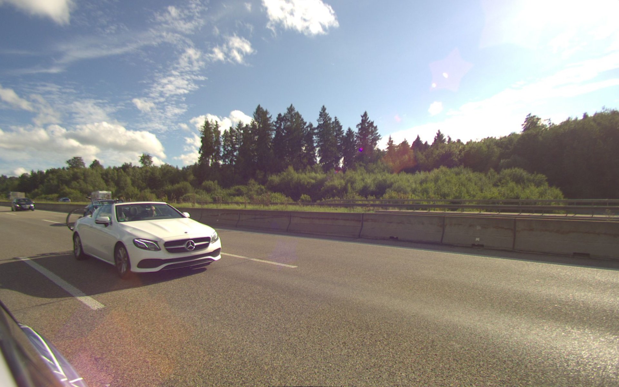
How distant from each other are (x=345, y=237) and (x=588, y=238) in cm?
651

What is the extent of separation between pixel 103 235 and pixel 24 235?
1054 centimetres

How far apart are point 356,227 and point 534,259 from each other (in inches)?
206

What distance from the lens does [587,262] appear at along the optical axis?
7.10 metres

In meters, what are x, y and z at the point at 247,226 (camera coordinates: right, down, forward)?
(-2.71, 1.57, 15.18)

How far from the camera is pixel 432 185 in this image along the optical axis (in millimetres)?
64647

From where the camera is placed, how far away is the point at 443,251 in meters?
8.77

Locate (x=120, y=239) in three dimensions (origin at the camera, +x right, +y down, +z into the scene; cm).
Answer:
(-393, 98, 685)

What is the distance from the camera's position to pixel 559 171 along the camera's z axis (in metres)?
79.1

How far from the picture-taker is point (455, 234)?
922 centimetres

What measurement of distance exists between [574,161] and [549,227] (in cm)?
8377

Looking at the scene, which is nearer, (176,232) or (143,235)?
(143,235)

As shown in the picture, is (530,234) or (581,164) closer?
(530,234)

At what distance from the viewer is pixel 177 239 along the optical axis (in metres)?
7.64

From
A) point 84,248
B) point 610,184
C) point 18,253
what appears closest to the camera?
point 84,248

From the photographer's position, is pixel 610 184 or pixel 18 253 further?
pixel 610 184

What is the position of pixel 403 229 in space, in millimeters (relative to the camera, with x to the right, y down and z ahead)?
(3139, 1145, 10203)

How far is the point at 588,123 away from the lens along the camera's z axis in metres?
69.9

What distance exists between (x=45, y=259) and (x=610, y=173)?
91.3 m

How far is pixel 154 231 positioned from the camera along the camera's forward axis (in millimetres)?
7225

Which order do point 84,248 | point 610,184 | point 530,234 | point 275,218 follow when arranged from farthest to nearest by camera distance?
1. point 610,184
2. point 275,218
3. point 530,234
4. point 84,248

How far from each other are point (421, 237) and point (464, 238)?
1209mm

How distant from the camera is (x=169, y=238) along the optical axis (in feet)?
24.4
